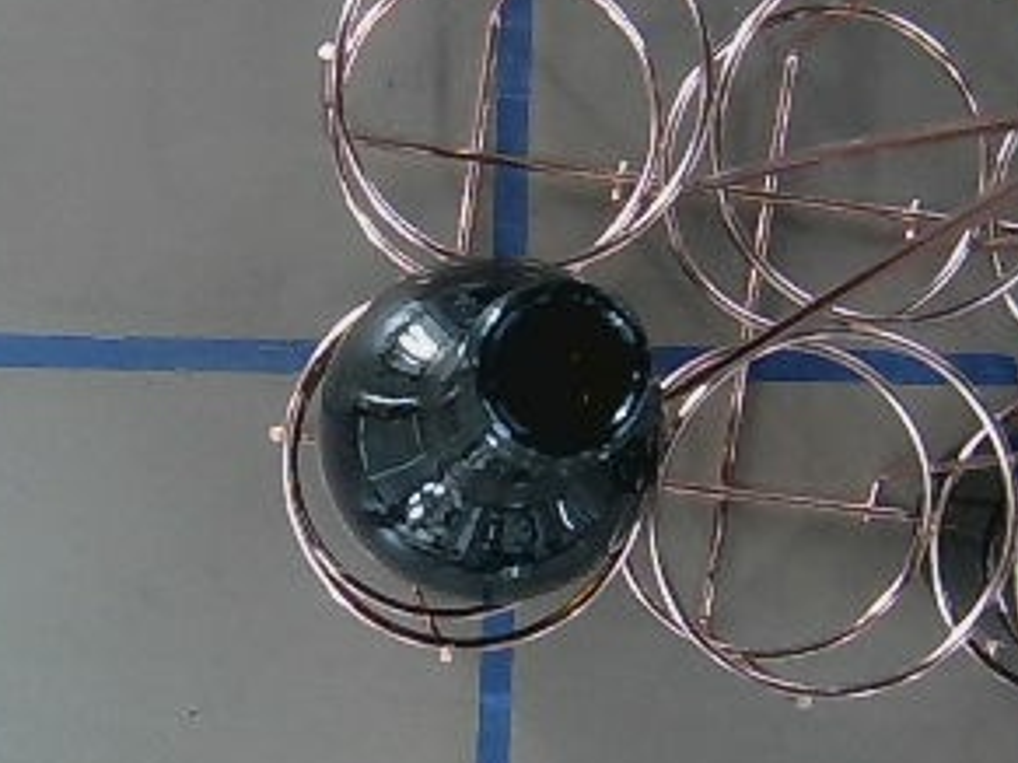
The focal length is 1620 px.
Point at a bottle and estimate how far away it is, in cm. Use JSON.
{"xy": [488, 397], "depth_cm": 23.4}
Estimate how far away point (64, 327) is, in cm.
48.4
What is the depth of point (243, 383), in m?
0.486
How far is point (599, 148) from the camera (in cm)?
48.0
